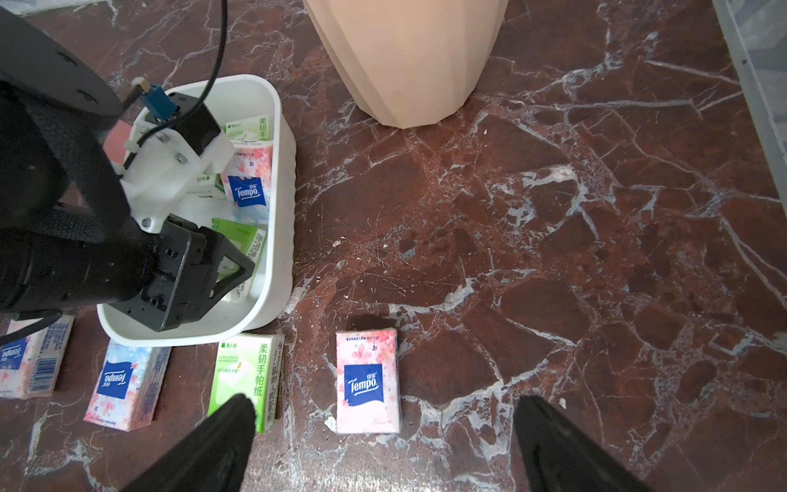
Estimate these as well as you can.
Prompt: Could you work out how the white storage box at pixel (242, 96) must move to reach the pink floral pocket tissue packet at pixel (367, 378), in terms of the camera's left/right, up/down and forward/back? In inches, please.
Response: Right by 5.5 in, then down by 9.9 in, then back by 2.7 in

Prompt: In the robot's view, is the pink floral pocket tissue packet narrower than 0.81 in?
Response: No

